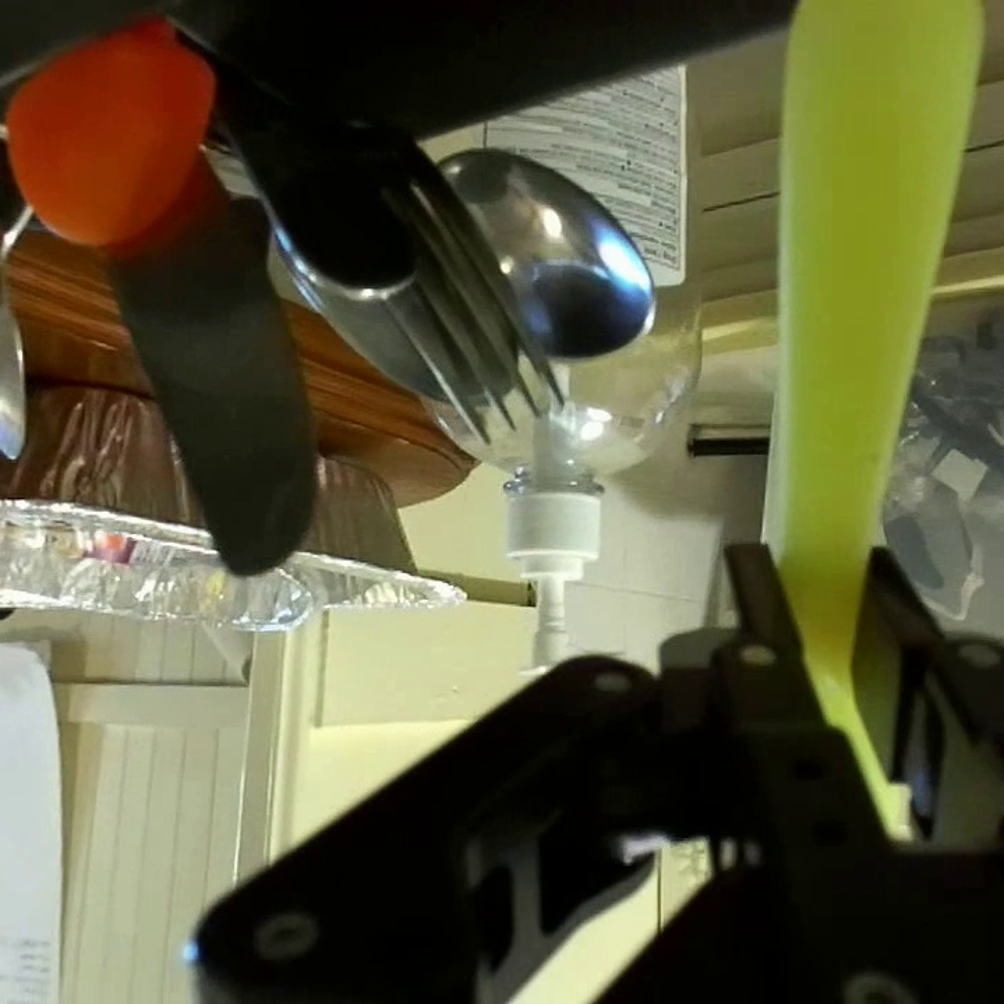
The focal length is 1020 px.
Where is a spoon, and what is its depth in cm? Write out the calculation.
Pixel: (573, 258)
Edge pixels: (509, 153), (616, 350)
Apparent size = √((616 − 509)² + (350 − 153)²) = 224 px
Actual size ≈ 4.6 cm
Depth = focal length × actual size ÷ apparent size = 1020 × 4.6 ÷ 224 = 20.9 cm
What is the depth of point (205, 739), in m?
2.028
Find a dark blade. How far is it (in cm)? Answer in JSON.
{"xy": [232, 392], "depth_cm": 14.1}
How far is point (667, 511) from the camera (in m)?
1.041
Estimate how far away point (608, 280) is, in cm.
21.0
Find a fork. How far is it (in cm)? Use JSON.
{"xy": [477, 280], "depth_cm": 20.1}
